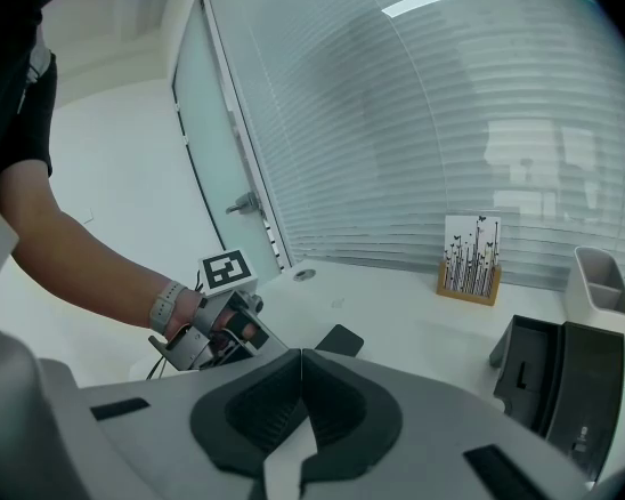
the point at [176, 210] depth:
1085mm.
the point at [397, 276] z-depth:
356mm.
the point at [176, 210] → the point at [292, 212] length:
1110mm.
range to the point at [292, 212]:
574mm.
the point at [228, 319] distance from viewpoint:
170mm.
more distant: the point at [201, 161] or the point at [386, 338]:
The point at [201, 161].
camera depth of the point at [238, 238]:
949mm.
